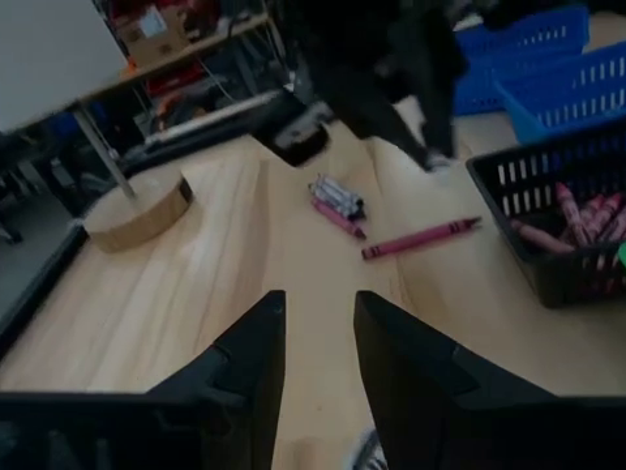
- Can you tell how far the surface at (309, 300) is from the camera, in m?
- 0.319 meters
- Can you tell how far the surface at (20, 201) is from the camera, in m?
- 3.672 meters
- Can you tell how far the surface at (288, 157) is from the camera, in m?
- 0.299 meters
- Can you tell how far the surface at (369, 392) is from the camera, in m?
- 0.094 meters
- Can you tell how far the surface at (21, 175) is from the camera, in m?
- 3.525 meters
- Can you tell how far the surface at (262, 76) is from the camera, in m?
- 3.123 meters
